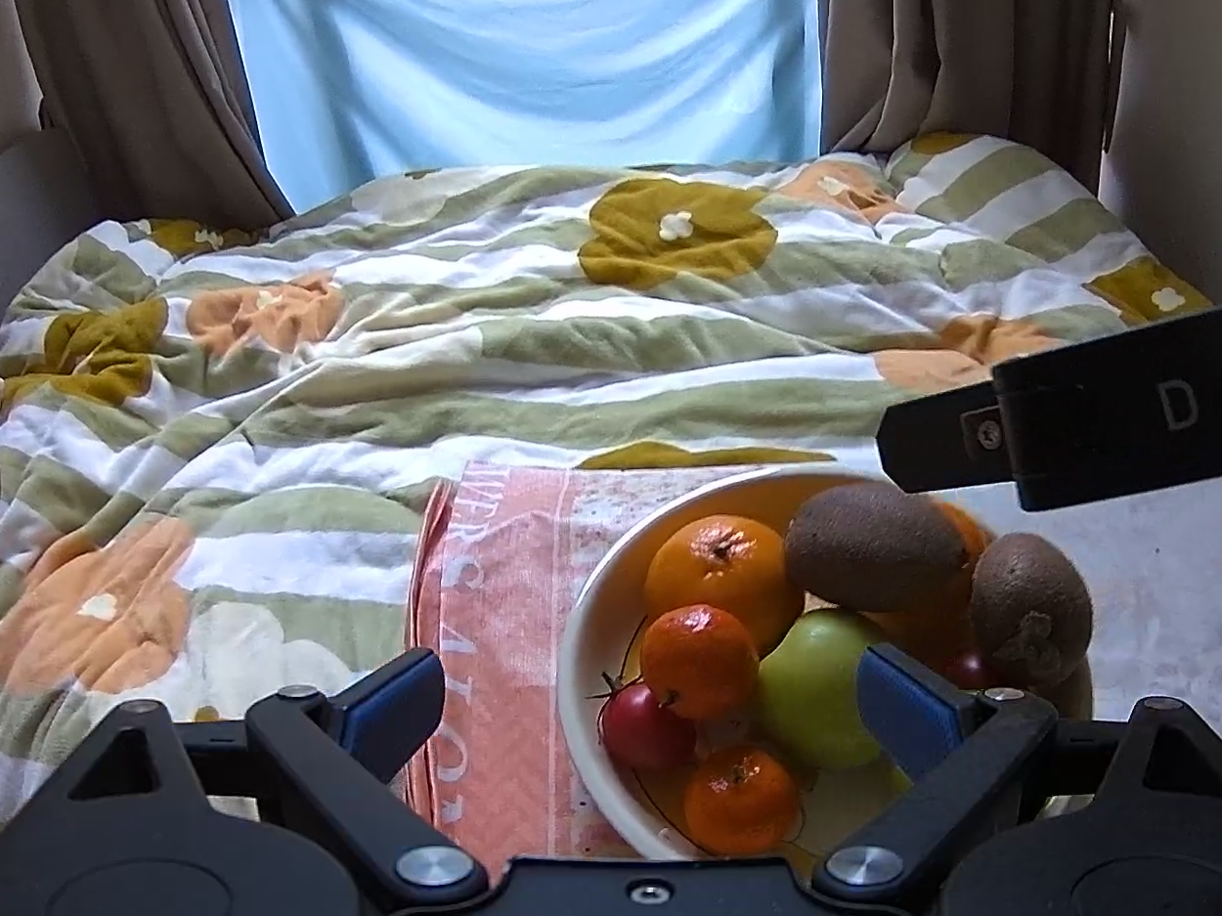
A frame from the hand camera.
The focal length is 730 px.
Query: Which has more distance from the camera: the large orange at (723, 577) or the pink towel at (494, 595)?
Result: The pink towel
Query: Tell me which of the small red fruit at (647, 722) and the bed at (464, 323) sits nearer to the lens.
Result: The small red fruit
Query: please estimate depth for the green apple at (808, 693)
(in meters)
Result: ~0.223 m
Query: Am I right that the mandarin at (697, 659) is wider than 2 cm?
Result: Yes
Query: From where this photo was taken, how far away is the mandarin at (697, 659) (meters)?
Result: ~0.226 m
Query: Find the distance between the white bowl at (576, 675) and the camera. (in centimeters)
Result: ~25.3 cm
